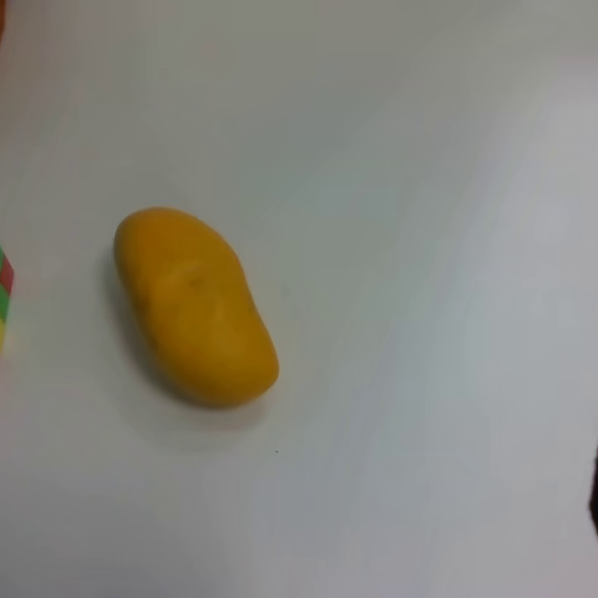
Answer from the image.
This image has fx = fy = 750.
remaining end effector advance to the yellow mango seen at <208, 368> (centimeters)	17.6
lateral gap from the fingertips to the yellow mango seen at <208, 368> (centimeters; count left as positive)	+5.0
